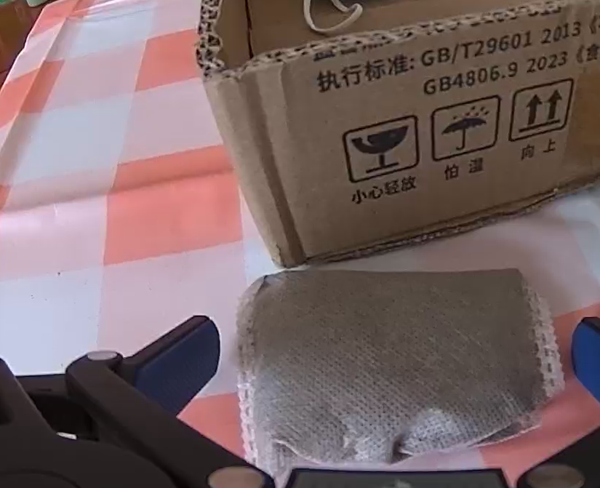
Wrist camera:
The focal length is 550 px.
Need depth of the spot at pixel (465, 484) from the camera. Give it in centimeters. 5.9 cm.
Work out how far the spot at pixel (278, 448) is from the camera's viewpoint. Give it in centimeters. 12.3 cm.
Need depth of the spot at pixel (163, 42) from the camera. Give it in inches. 11.4 in.
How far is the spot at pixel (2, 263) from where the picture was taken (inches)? 7.8 in.
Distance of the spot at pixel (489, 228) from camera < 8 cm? No.
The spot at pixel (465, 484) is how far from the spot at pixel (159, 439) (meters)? 0.042 m.
